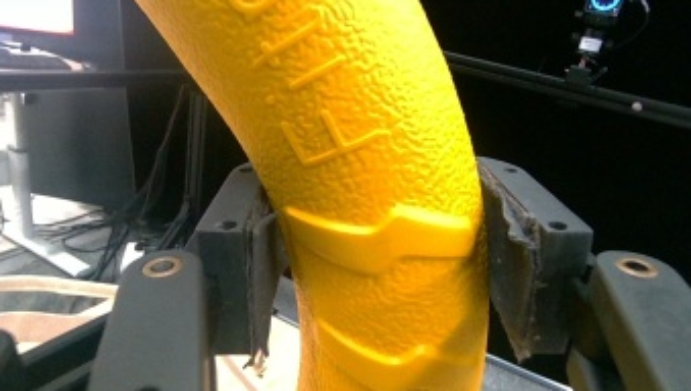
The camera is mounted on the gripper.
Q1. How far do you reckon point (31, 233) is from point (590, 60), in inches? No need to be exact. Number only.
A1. 83

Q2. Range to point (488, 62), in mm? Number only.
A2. 1097

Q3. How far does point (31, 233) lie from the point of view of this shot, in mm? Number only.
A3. 1835

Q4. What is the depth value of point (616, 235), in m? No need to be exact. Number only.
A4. 1.10

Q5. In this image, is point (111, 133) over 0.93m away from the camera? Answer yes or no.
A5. yes

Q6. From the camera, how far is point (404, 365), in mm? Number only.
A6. 87

